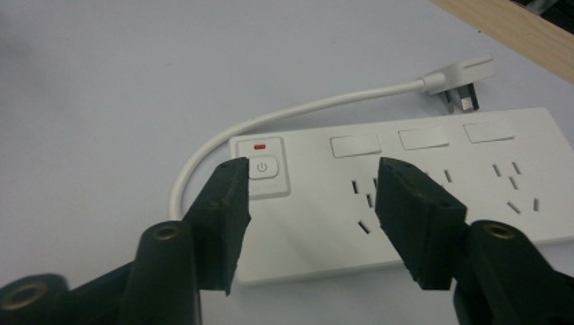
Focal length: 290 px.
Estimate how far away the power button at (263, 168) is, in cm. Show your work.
Actual span: about 1.3 cm
Endpoints: (263, 156), (263, 178)
Span in the image = 178 - 156 = 22 px
Distance = focal length * actual span / span in the image = 290 * 1.3 / 22 = 17.1 cm
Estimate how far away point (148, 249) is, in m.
0.063
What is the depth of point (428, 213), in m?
0.072
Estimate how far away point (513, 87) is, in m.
0.241
